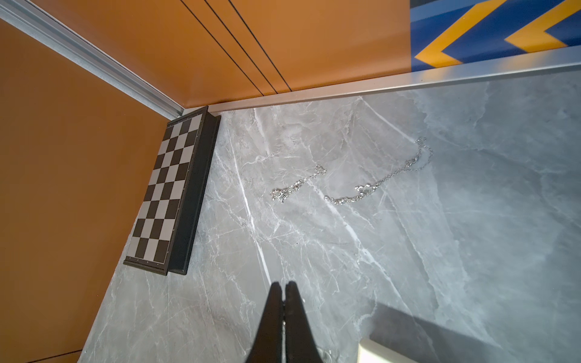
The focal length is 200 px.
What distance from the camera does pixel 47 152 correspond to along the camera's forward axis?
43.3 cm

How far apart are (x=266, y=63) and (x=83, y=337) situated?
74.0 cm

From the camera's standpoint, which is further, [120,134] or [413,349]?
[120,134]

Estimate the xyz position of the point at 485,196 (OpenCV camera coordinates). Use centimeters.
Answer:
(18.9, 1.7, 19.1)

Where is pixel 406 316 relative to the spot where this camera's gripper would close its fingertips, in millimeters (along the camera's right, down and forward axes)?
(115, 73, 98)

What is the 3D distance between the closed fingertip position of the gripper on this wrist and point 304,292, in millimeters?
175

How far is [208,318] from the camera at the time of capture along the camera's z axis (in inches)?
12.18

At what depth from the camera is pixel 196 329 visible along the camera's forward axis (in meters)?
0.314

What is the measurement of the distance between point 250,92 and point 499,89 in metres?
0.391

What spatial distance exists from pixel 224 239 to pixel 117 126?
435 millimetres

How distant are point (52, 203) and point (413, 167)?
691 mm

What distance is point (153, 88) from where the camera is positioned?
1.825ft

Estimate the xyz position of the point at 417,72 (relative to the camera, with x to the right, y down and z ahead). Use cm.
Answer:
(18.3, -13.4, 27.9)

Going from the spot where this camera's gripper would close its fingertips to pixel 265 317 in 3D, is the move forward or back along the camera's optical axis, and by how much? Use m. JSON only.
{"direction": "back", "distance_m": 0.023}

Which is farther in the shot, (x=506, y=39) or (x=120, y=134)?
(x=120, y=134)

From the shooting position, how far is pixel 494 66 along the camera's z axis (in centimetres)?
22.9

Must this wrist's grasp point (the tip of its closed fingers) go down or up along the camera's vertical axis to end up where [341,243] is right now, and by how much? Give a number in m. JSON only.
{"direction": "down", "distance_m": 0.024}

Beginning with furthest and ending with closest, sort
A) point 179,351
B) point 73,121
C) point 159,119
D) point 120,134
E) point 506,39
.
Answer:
point 159,119 > point 120,134 > point 73,121 > point 179,351 > point 506,39

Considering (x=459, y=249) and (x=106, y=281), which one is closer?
(x=459, y=249)

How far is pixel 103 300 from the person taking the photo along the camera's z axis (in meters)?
0.480

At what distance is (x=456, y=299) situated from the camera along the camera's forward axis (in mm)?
180

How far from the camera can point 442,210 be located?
0.204 m

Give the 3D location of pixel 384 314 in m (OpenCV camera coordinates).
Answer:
(0.100, 0.128, 0.202)

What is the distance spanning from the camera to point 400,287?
20.2 centimetres

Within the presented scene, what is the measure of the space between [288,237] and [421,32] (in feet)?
0.943

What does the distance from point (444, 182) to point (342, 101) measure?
0.553 ft

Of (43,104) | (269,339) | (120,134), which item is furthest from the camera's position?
(120,134)
